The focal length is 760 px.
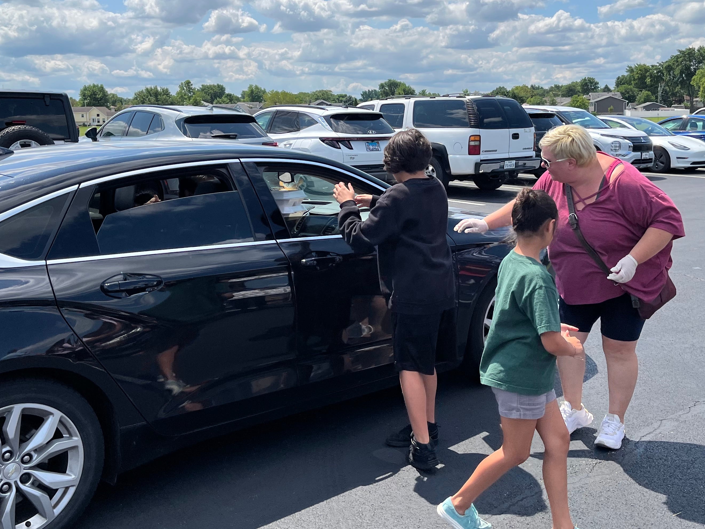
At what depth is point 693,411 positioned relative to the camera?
4.33m

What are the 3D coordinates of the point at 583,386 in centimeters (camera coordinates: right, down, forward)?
(145, 76, 476)

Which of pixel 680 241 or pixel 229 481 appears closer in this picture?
pixel 229 481

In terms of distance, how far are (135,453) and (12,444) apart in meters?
0.51

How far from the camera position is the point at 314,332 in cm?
375

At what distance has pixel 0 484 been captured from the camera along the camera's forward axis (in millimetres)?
2948

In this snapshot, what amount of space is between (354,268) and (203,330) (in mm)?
887

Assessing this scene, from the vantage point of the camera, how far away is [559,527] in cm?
298

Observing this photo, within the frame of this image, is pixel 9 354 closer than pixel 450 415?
Yes

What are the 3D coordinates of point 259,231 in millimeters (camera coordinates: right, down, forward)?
(-447, -160, 3703)

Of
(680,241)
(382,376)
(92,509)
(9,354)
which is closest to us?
(9,354)

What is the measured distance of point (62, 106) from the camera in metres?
11.0

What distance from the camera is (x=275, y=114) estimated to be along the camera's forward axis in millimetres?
13837

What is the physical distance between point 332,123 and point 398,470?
941 cm

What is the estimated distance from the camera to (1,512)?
298cm

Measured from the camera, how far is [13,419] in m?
2.92

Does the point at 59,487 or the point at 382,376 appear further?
the point at 382,376

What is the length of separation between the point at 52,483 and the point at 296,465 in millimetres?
1144

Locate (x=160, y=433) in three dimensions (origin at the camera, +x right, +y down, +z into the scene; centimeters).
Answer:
(-81, 71, 332)

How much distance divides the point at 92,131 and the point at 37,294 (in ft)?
33.2

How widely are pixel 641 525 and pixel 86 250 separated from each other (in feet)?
8.41

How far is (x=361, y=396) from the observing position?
14.9ft

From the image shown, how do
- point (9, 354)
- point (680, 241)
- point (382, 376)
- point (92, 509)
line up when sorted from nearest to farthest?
1. point (9, 354)
2. point (92, 509)
3. point (382, 376)
4. point (680, 241)
